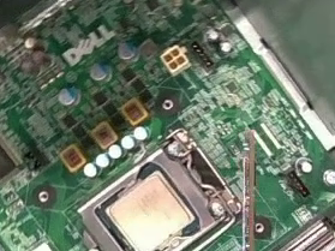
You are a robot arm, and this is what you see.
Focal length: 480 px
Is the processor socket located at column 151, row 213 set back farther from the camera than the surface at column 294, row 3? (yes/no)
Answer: Yes.
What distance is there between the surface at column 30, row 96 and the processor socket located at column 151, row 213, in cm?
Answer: The distance is about 8 cm.
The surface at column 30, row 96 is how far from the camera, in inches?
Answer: Approximately 9 in.
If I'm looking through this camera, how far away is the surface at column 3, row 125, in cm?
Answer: It's 24 cm away.
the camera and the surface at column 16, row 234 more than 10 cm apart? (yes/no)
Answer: Yes.
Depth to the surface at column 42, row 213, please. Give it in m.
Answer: That's 0.24 m.
